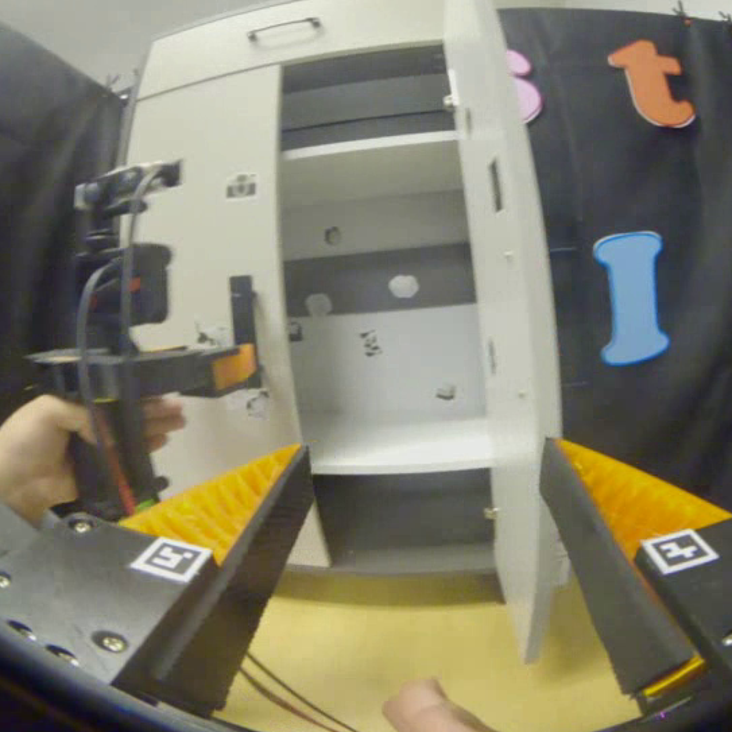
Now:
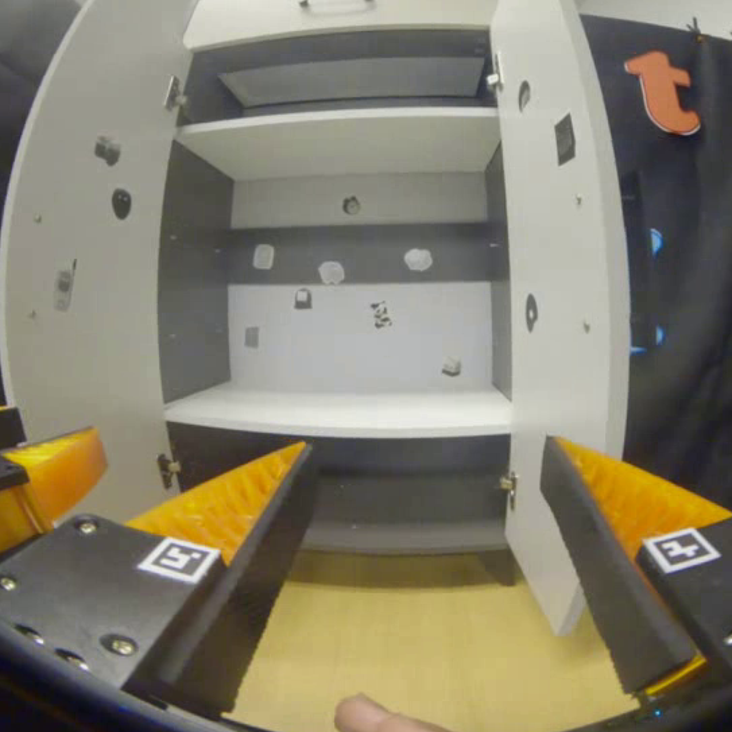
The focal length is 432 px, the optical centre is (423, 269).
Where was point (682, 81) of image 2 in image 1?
[672, 70]
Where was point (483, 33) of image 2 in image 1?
[438, 47]
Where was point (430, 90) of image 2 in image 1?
[396, 110]
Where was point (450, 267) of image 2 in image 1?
[436, 291]
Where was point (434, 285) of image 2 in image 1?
[422, 310]
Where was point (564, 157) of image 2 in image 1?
[497, 197]
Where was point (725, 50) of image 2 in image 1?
[716, 32]
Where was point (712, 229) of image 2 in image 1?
[715, 226]
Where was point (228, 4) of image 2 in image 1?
[182, 44]
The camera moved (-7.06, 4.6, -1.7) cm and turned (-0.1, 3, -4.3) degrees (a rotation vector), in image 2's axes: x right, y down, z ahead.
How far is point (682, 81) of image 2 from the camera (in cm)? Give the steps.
Same point in image 1: (672, 70)
Lens distortion: too large to triangulate
Estimated depth ≈ 95.3 cm
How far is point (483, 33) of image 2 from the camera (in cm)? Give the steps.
Same point in image 1: (438, 47)
Lens distortion: too large to triangulate
Estimated depth ≈ 54.9 cm
